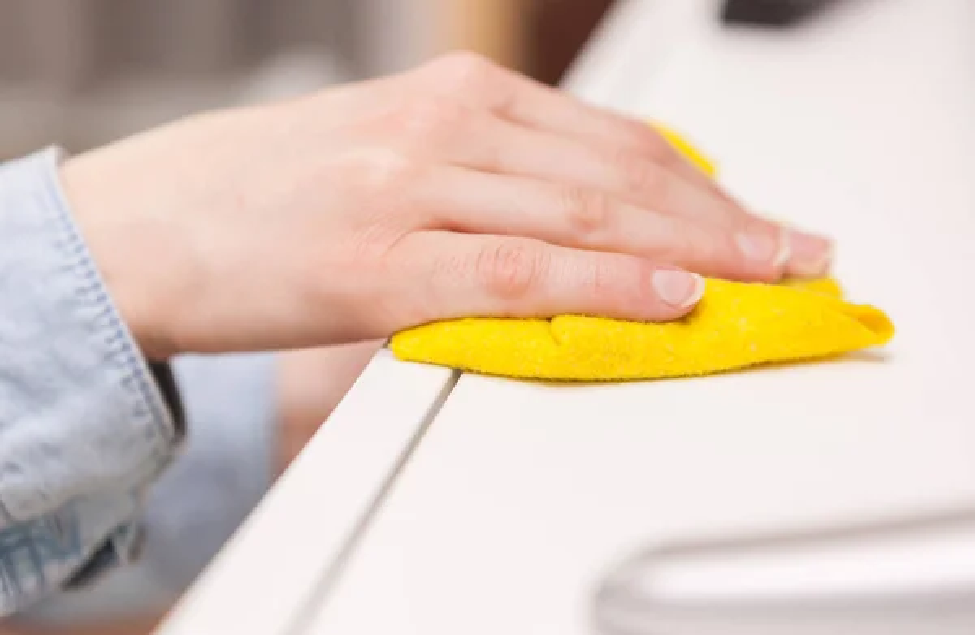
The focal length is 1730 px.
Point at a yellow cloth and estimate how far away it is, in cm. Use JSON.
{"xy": [658, 345], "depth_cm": 40.5}
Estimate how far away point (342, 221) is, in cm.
43.3
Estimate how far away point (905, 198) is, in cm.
50.6
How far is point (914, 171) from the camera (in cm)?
52.7
